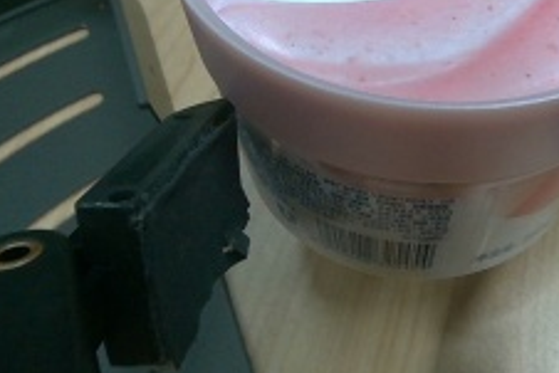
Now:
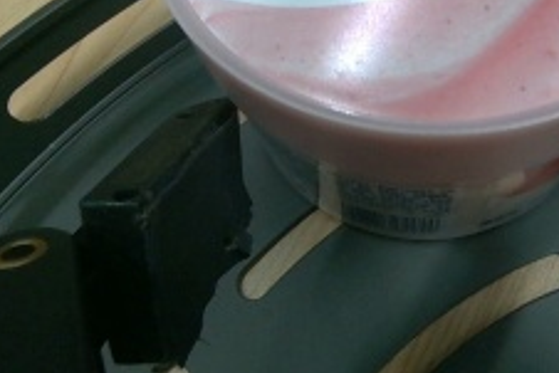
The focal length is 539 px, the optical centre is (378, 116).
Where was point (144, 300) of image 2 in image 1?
on the gripper
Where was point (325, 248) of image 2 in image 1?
out of view
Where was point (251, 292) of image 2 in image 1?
out of view
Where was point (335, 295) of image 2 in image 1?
out of view
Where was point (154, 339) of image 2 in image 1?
on the gripper
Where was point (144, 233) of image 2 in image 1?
on the gripper
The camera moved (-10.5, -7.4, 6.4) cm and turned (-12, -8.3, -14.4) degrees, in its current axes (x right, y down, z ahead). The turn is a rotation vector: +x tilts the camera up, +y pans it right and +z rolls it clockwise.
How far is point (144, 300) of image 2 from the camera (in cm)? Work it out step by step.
In image 1: it moves with the camera, so can't triangulate
Depth by eye ≈ 6.8 cm
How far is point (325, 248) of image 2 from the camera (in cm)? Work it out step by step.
In image 1: out of view, so can't triangulate
Depth by eye ≈ 13.4 cm
